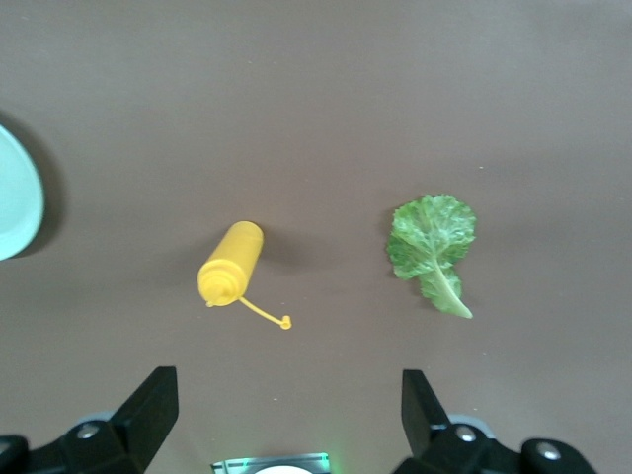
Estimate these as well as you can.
Sideways distance, fingertips to the yellow squeeze bottle? In cm, please.
Best guess: 7.6 cm left.
Tell me the sideways distance I'd have to cover to line up with the lettuce leaf. In cm, please.
It comes to 15.7 cm right.
Before grasping, in my camera's picture, do I need to go up or down to point straight at the lettuce leaf?
It has to go up to point at the lettuce leaf.
If the end effector travels 10 cm straight along where it's pointed, does it stop short of the yellow squeeze bottle?
Yes.
How much further along its pointing direction must the tool tip go to reach the level of the lettuce leaf? In cm, please.
Something like 32.6 cm.
